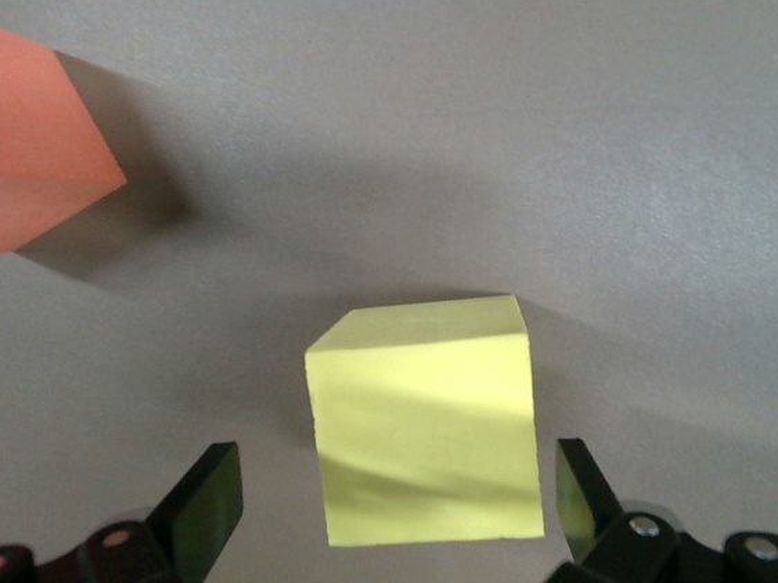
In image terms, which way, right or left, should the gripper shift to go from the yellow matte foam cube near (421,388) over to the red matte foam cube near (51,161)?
Left.
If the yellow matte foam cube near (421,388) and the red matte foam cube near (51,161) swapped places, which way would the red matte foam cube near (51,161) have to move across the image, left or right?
Right.
